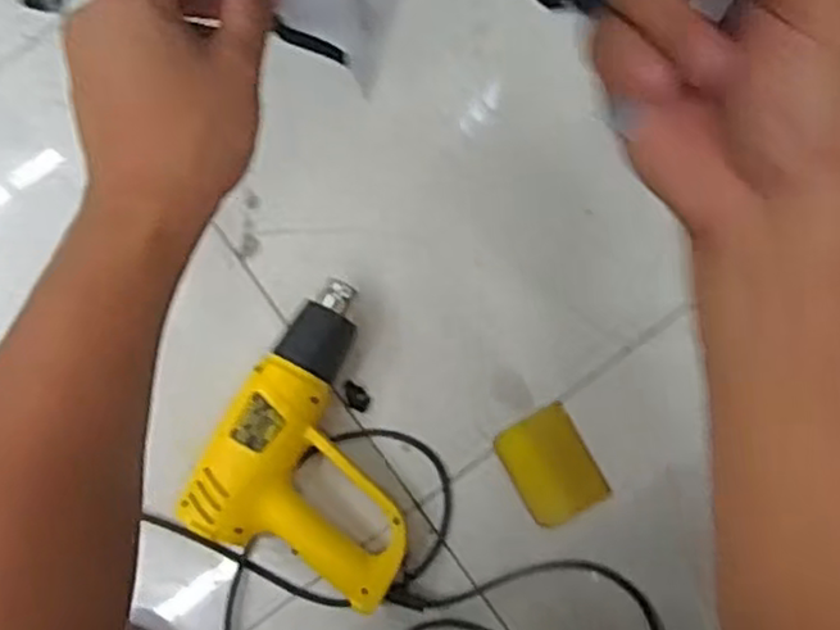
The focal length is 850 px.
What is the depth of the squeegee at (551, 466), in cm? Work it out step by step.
Edge pixels: (521, 419), (577, 516)
Physical size: about 10.5 cm
Size in the image = sqrt((577 - 521)^2 + (516 - 419)^2) = 112 px
Depth = focal length * physical size / size in the image = 850 * 10.5 / 112 = 79.7 cm
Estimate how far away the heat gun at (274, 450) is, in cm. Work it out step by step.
Edge pixels: (352, 288), (223, 546)
Physical size: about 26.1 cm
Size in the image = sqrt((352 - 223)^2 + (546 - 288)^2) = 288 px
Depth = focal length * physical size / size in the image = 850 * 26.1 / 288 = 77.0 cm
